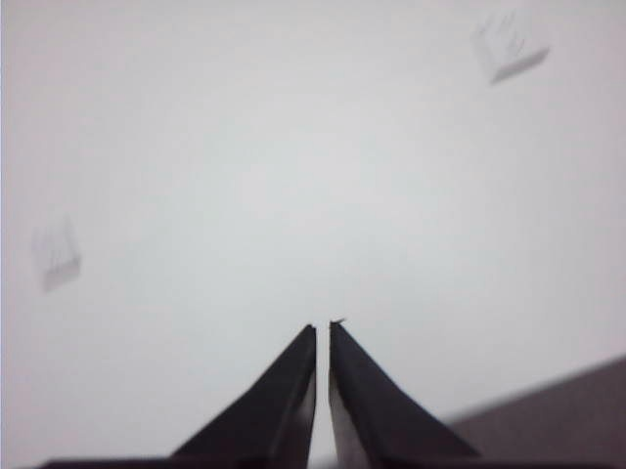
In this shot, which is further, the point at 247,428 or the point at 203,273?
the point at 203,273

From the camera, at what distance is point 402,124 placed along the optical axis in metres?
0.715

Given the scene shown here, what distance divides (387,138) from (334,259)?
21.6 cm

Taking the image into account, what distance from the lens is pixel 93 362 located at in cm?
75.5

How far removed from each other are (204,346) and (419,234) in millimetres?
397

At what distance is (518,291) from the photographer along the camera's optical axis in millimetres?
687

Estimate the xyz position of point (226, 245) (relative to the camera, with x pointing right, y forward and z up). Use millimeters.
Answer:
(-159, 742, -21)

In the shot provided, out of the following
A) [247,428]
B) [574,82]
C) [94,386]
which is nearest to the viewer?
[247,428]

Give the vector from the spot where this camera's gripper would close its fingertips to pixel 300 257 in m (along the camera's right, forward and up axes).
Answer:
(-0.034, 0.603, -0.011)

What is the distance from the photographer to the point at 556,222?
26.58 inches

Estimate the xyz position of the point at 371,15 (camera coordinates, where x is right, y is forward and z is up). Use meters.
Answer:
(0.084, 0.735, 0.362)

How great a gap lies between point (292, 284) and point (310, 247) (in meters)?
0.068

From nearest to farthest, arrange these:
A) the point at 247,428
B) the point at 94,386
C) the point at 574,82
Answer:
the point at 247,428
the point at 574,82
the point at 94,386

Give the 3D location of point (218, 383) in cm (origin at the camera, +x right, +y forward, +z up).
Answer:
(-16.8, 72.7, -24.8)

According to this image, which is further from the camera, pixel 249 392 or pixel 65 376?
pixel 65 376

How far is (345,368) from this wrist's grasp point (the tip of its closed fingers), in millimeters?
29

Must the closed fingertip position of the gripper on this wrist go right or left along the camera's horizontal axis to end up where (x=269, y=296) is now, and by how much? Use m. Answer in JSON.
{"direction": "left", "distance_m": 0.086}

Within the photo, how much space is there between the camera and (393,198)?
2.338 ft

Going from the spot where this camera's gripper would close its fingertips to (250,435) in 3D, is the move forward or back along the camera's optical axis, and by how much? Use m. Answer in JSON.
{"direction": "back", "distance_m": 0.051}

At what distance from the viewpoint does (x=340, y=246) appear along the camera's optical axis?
2.363 ft

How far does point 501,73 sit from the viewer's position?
2.271 ft

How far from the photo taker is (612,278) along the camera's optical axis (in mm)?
661

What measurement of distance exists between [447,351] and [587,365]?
20.1 centimetres

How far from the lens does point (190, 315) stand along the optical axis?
74.0cm

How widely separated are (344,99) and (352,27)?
0.398 ft

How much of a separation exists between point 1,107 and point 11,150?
0.090m
